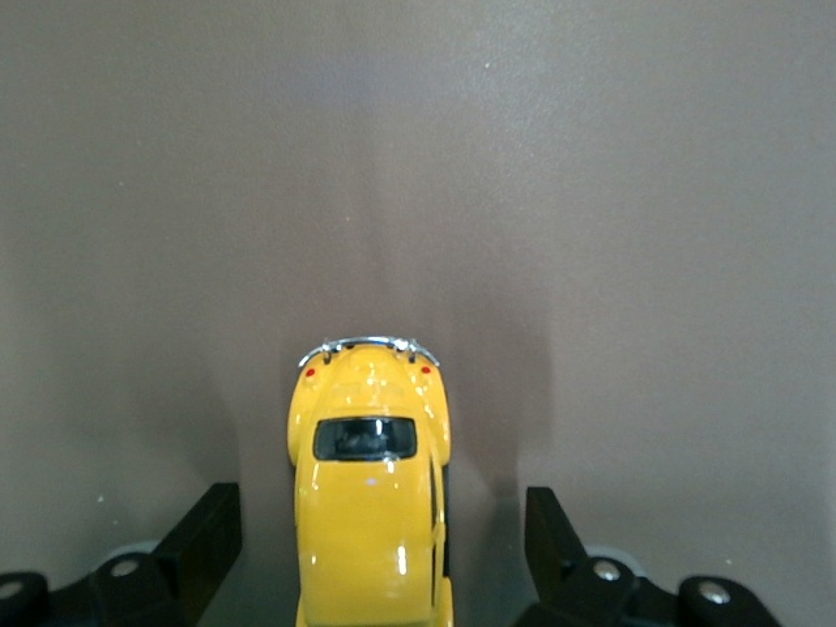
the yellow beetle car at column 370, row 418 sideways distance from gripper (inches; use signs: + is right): -0.1
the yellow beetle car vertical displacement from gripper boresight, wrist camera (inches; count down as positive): -1.5
